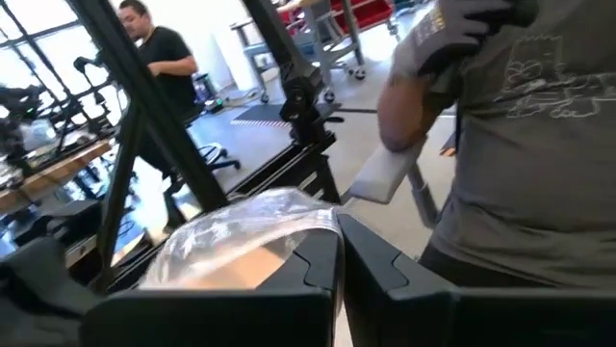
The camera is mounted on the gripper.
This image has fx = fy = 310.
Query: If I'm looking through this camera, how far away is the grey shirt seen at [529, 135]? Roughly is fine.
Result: 49 centimetres
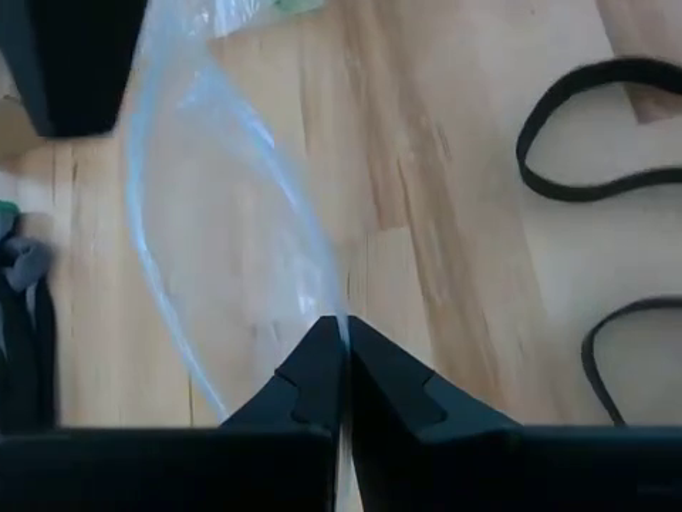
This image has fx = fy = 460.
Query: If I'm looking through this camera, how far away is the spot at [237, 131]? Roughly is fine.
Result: 26 centimetres
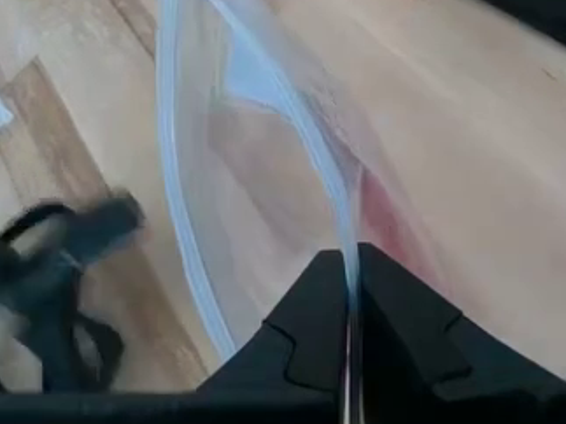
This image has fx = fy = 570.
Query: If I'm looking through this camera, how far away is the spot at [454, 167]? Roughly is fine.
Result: 26 centimetres
